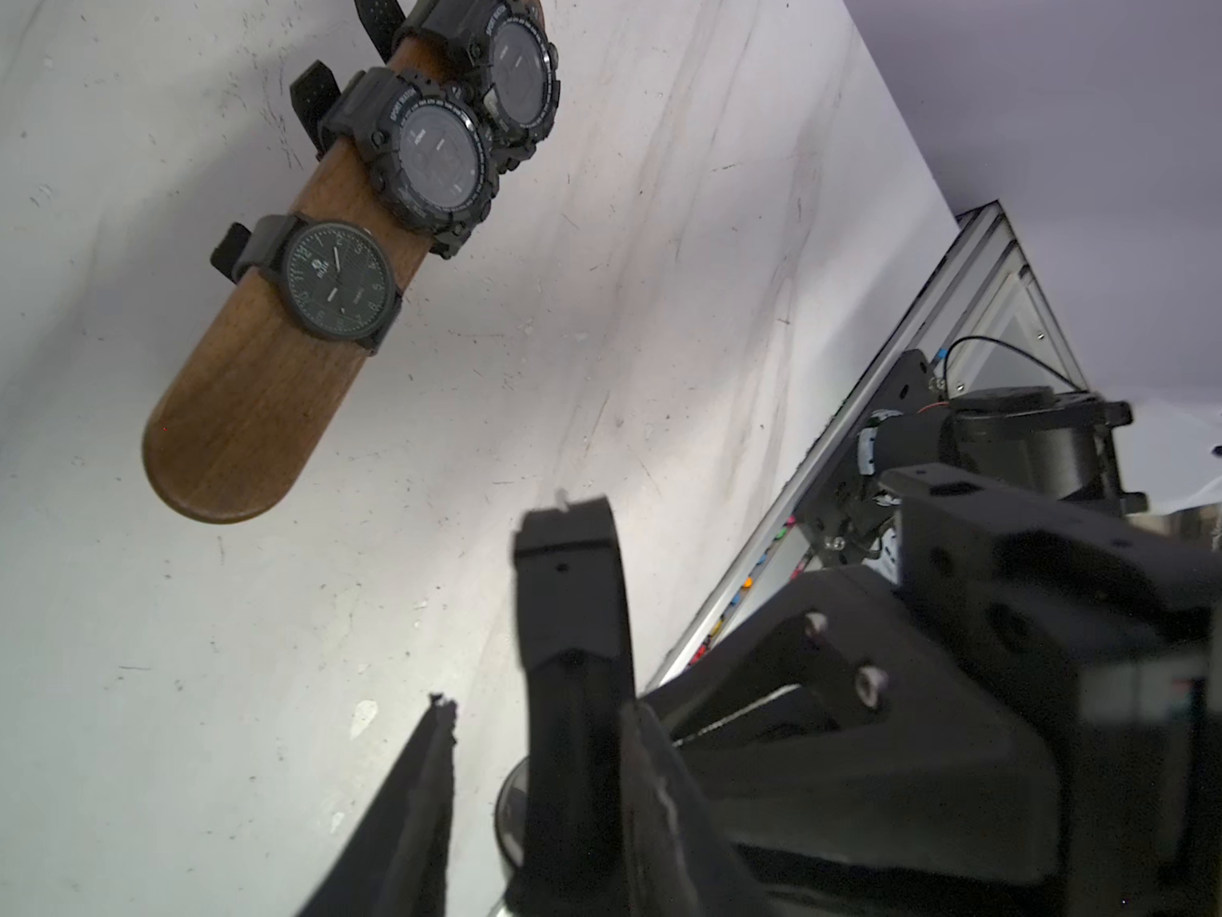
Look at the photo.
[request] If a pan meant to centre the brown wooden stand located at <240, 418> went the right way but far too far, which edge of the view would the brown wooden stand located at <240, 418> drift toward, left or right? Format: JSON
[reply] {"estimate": "right"}
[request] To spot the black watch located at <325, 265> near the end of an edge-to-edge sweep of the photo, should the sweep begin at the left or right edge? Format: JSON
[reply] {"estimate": "right"}
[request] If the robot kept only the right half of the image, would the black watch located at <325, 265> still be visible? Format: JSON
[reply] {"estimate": "no"}
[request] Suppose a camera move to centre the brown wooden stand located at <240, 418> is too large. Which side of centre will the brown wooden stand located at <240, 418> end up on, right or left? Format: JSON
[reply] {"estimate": "right"}
